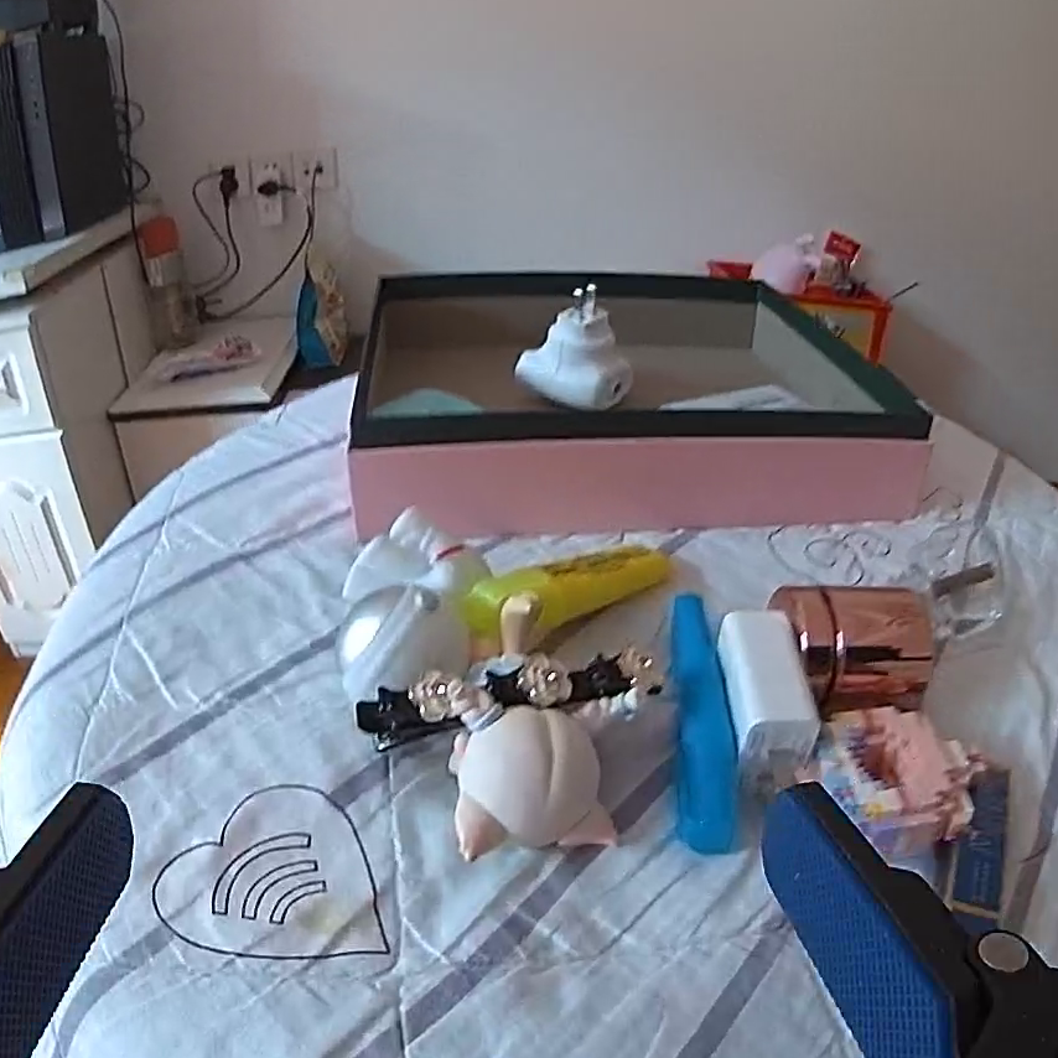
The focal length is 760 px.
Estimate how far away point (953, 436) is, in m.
0.413
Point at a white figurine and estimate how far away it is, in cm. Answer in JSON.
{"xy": [403, 602], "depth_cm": 23.8}
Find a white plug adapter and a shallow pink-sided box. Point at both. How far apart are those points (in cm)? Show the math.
White plug adapter: at (571, 362), depth ≈ 41.3 cm
Shallow pink-sided box: at (637, 482), depth ≈ 32.7 cm
Gap in the image plane ≈ 7.9 cm
Depth gap = 41.3 − 32.7 = 8.6 cm
Distance = √(gap in the image plane² + depth gap²) = √(7.9² + 8.6²) = 11.7 cm
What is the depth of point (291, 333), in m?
1.375
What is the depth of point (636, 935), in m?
0.182
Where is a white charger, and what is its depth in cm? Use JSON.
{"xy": [765, 686], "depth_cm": 21.0}
